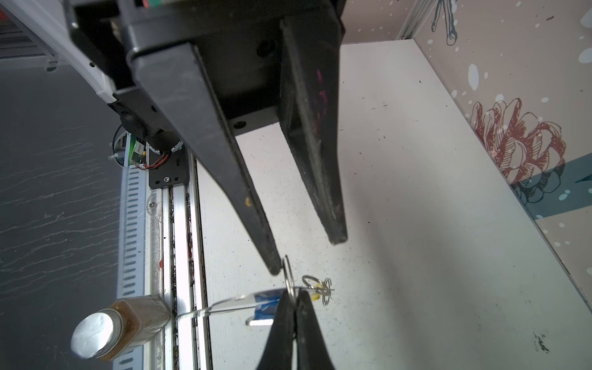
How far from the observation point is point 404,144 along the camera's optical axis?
1.700ft

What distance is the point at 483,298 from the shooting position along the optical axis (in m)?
0.396

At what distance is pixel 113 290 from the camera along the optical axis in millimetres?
340

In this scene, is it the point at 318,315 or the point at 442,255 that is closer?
the point at 318,315

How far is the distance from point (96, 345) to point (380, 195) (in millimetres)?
484

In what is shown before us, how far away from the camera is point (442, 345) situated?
0.359 meters

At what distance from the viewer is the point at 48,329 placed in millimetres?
312

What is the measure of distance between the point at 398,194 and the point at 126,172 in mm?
571

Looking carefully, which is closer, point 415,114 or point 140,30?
point 140,30

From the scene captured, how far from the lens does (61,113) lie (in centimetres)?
45.0

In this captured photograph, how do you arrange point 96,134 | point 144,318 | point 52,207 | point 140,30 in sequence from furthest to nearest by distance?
1. point 96,134
2. point 52,207
3. point 144,318
4. point 140,30

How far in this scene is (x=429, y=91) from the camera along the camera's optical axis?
601 millimetres

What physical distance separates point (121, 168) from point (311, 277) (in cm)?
42.5

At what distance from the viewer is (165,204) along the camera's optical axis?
15.81 inches

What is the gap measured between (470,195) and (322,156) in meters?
0.567

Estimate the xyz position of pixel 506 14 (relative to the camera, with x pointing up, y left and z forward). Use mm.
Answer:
(365, -494, 485)

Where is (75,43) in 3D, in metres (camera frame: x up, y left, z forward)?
(0.041, 0.070, 0.067)
